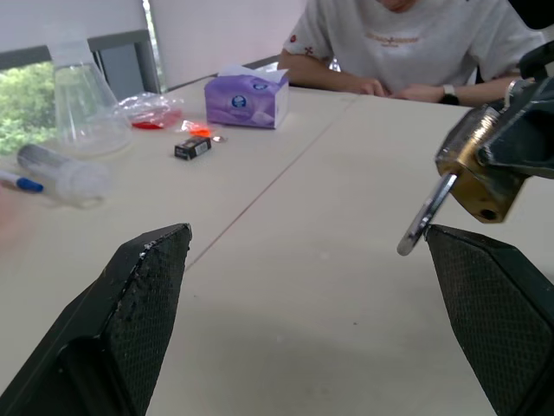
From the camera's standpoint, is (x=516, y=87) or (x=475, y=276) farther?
(x=516, y=87)

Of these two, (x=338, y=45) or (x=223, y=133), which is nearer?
(x=223, y=133)

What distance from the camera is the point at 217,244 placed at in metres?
0.30

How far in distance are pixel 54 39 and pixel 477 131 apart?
49.0cm

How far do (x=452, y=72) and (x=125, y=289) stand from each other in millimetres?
960

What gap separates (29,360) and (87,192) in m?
0.35

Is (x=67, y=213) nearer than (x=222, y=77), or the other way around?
(x=67, y=213)

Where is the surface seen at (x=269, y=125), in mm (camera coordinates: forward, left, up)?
(531, 13, 133)

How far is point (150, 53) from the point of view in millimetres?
933

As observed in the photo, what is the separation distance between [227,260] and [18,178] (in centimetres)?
28.3

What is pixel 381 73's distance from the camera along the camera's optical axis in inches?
34.00

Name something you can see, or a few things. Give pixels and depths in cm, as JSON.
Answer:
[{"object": "padlock", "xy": [480, 173], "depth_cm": 9.0}, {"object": "white shirt", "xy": [415, 42], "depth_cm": 80.2}]

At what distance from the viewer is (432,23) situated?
2.554ft

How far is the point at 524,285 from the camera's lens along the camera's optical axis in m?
0.06

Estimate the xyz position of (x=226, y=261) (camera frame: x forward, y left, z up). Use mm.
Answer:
(287, 43, -42)

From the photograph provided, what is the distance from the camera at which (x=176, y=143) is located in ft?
1.62

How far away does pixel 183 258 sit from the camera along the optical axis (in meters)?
0.10

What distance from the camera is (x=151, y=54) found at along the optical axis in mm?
934
